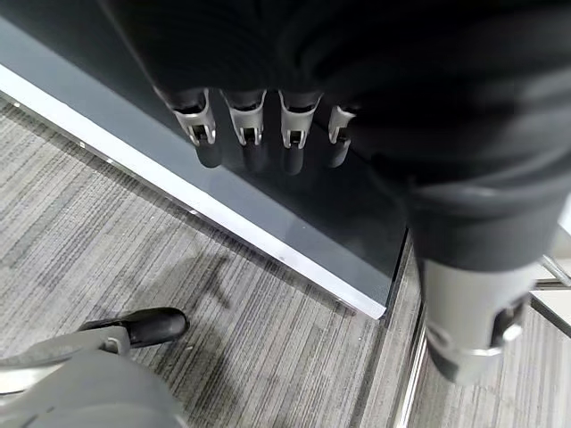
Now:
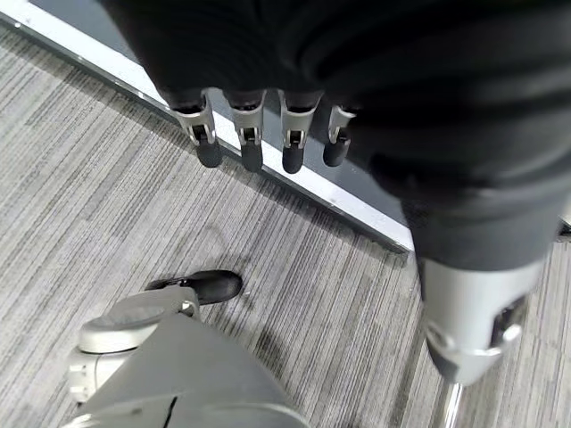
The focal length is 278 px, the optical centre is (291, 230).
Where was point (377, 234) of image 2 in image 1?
[326, 291]
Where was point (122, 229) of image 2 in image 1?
[51, 278]
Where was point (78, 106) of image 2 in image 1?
[15, 140]
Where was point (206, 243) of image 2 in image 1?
[147, 294]
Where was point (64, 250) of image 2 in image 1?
out of view
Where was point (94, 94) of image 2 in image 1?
[34, 127]
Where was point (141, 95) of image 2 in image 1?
[82, 141]
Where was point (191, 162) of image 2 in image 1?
[138, 205]
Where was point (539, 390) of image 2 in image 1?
out of view
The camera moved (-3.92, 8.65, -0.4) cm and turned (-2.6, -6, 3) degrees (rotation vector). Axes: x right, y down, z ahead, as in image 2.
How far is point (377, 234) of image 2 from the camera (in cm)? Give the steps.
Same point in image 1: (326, 291)
Lens distortion: small
Corrected for the turn = (326, 291) rotated by (2.6, 6, -3) degrees = (359, 276)
Shift in y = 276 − 234 = 42 px
Pixels from centre = 276 − 230 = 46 px
Depth = (focal length × move down − pixels from centre × move ahead) ÷ shift = (278 × 8.65 − 46 × (-0.4)) ÷ 42 = (2404.7 − (-18.4)) ÷ 42 = 2423.1 ÷ 42 = 57.7 cm
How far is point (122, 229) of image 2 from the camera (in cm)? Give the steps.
Same point in image 1: (51, 278)
Lens distortion: small
Corrected for the turn = (51, 278) rotated by (2.6, 6, -3) degrees = (101, 273)
Shift in y = 273 − 229 = 44 px
Pixels from centre = 273 − 230 = 43 px
Depth = (focal length × move down − pixels from centre × move ahead) ÷ shift = (278 × 8.65 − 43 × (-0.4)) ÷ 44 = (2404.7 − (-17.2)) ÷ 44 = 2421.9 ÷ 44 = 55.0 cm
